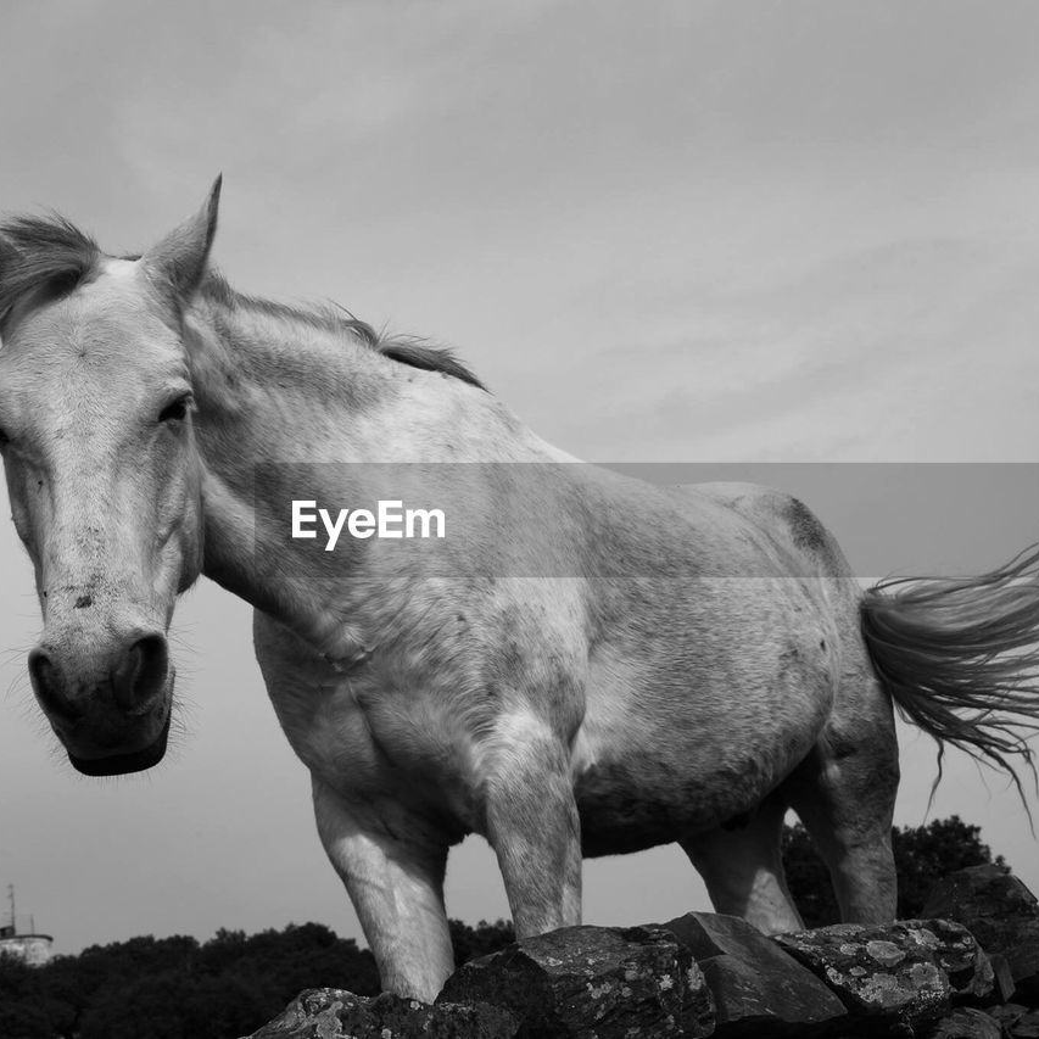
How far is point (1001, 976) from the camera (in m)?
5.305
